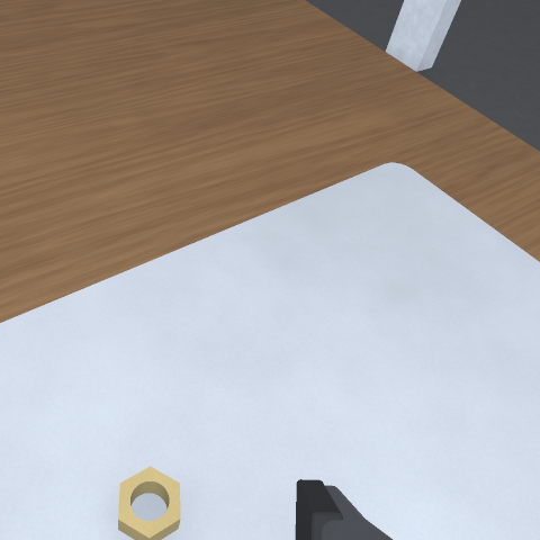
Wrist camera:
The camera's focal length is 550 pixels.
what correction lines the end effector up with the nut at [153, 486]? horizontal and vertical
I need it in centimetres. Number only. Count left and down as positive. Answer: -0.6, -0.2
how far to the spot at [467, 368] from the fingertips
I need it in centimetres. Number only. Answer: 12.8
what in-plane offset gets the end effector aligned with the spot at [331, 395] in the wrist cam view
I need it in centimetres. Number only. Use signs: + is left and down. Answer: -6.2, -2.0
